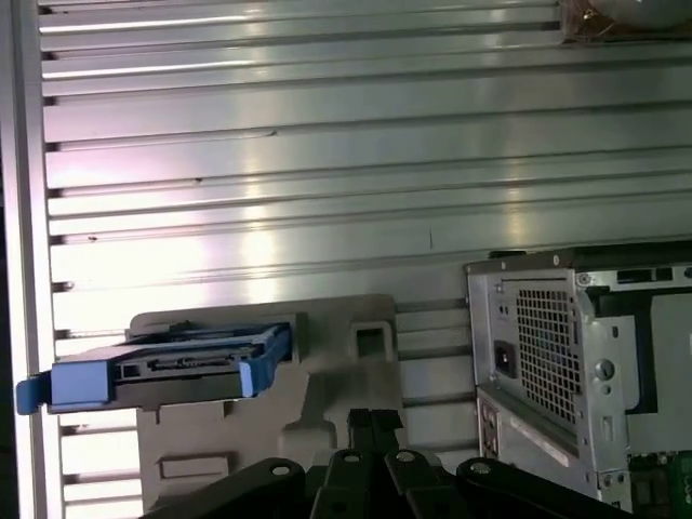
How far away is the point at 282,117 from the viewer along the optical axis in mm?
370

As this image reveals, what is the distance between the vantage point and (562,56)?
1.241ft

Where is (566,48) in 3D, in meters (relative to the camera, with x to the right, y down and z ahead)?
(0.199, -0.193, 0.379)

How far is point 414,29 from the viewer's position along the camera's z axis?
1.234ft

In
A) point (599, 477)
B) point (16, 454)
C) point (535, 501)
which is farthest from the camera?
point (16, 454)

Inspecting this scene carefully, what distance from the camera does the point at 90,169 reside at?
36.5cm

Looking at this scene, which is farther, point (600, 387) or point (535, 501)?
point (600, 387)

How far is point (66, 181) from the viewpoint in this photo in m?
0.363

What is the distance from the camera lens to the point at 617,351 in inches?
7.65

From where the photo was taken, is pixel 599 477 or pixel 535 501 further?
pixel 599 477

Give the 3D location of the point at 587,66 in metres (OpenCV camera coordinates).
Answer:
(0.218, -0.177, 0.379)

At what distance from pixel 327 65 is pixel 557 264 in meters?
0.266

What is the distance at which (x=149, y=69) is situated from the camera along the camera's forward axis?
0.370 metres

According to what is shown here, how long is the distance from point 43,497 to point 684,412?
457 millimetres

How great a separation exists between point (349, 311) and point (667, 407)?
217 mm

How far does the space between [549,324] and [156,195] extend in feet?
1.045

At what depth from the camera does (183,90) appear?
1.213 ft

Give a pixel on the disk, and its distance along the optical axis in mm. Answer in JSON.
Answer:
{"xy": [173, 362], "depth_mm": 207}
